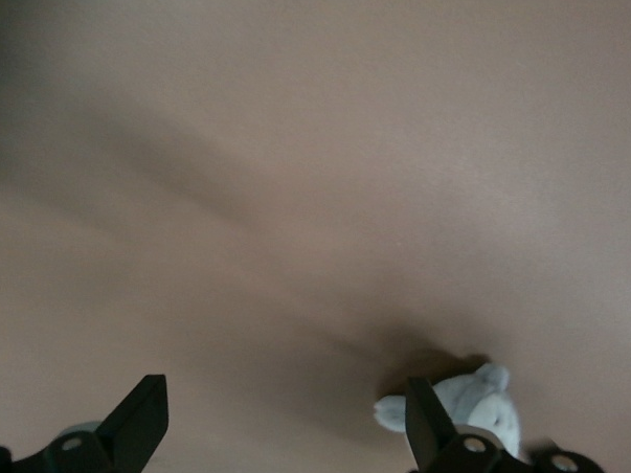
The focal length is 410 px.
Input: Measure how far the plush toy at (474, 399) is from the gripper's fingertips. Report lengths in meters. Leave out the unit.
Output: 0.204
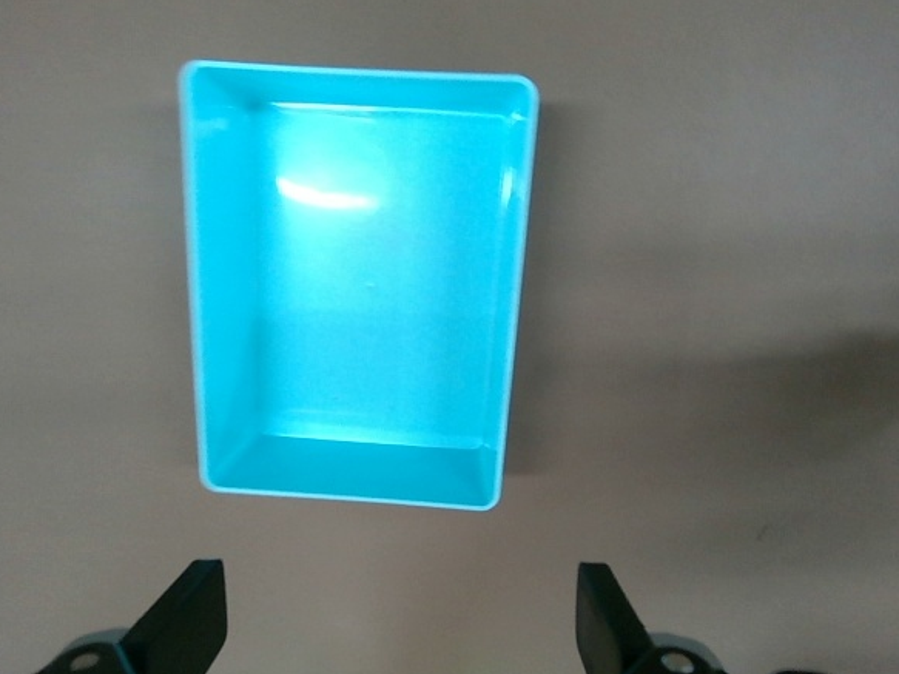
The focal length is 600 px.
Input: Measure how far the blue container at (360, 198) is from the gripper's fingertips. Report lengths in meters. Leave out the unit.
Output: 0.415
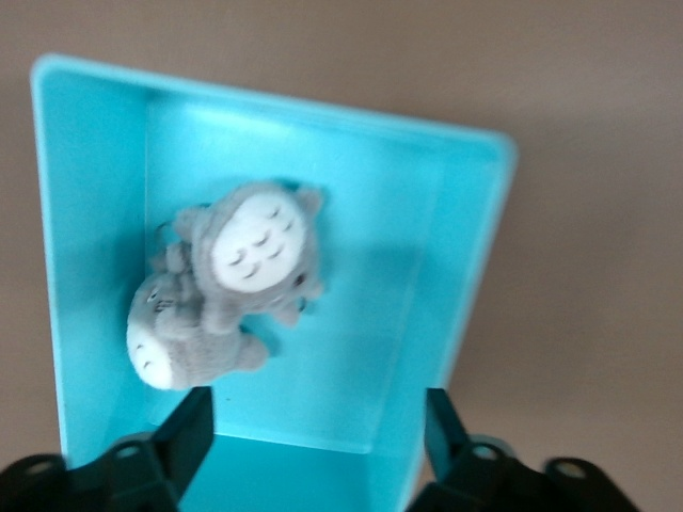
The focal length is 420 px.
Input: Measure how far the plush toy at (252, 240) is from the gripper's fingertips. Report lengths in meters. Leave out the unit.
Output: 0.137
